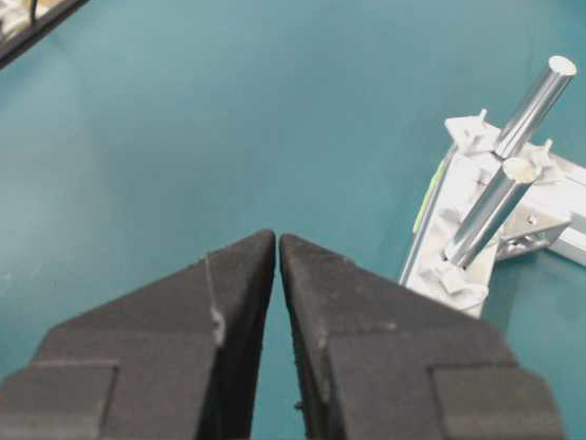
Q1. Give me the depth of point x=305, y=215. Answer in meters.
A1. approx. 0.293 meters

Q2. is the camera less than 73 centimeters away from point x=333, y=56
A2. yes

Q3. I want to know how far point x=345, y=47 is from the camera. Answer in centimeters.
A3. approx. 37.6 centimeters

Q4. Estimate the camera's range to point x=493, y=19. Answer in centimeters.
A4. approx. 42.3 centimeters

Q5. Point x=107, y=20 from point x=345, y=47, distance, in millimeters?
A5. approx. 126 millimeters

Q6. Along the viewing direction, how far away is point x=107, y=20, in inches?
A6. approx. 13.8 inches

